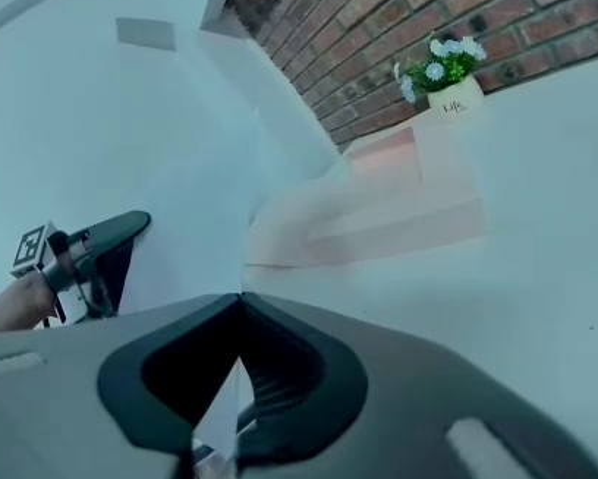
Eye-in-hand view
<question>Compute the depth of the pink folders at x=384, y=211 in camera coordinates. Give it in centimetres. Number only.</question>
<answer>28.7</answer>
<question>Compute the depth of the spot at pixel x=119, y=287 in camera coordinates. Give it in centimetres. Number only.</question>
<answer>21.9</answer>
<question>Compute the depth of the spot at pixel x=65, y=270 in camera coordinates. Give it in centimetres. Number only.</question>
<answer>15.4</answer>
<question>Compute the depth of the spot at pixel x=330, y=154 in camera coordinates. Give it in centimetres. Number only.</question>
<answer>82.6</answer>
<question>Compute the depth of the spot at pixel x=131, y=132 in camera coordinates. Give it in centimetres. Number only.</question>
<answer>52.8</answer>
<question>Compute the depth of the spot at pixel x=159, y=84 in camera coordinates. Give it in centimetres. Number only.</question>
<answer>54.2</answer>
